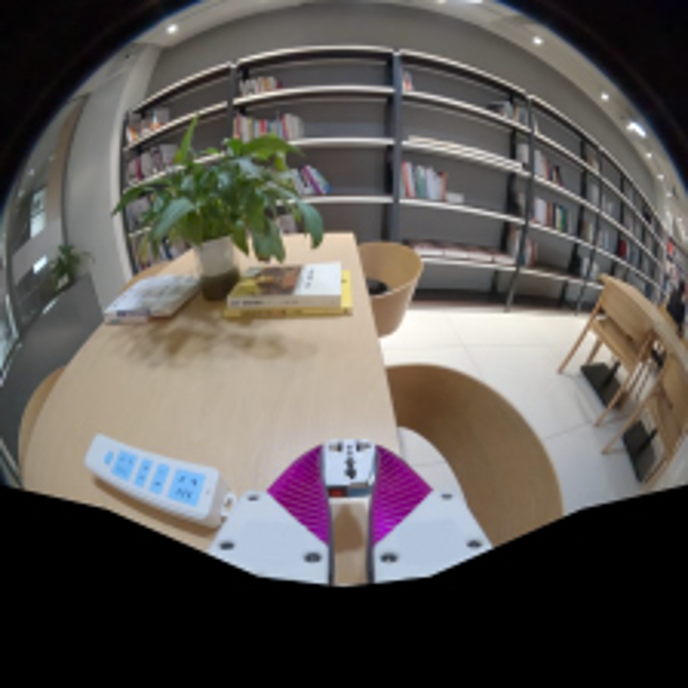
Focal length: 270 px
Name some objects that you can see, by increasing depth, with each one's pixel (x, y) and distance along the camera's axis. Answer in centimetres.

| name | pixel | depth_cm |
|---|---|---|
| white power strip | [195, 492] | 17.5 |
| wooden chair | [508, 480] | 27.1 |
| green potted plant | [213, 201] | 35.5 |
| book | [345, 305] | 46.3 |
| book | [299, 284] | 47.9 |
| book | [152, 296] | 50.1 |
| wooden chair | [400, 268] | 89.7 |
| book | [431, 250] | 177.5 |

